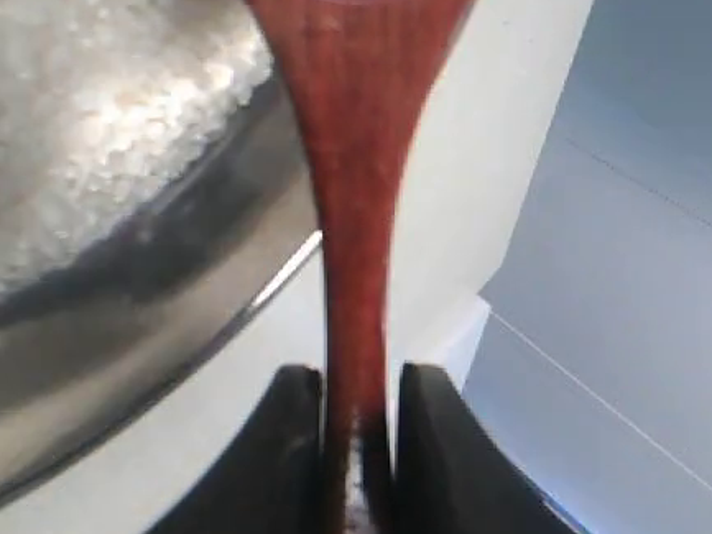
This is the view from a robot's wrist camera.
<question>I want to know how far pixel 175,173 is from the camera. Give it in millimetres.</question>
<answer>137 millimetres</answer>
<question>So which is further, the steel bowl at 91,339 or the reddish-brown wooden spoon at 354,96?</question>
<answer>the steel bowl</answer>
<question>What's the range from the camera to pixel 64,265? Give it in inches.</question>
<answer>5.2 inches</answer>
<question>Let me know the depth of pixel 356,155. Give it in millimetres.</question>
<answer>92 millimetres</answer>
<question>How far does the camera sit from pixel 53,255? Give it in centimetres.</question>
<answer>12.9 centimetres</answer>
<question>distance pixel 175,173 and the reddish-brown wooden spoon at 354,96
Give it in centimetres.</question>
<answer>5.6 centimetres</answer>
